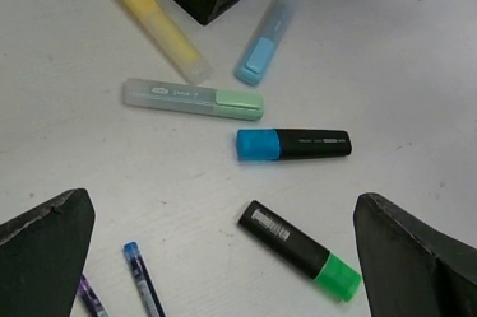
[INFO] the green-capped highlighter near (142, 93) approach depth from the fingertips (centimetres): 21
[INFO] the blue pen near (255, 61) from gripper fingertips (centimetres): 31
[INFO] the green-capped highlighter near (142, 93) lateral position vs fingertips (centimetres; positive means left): 7
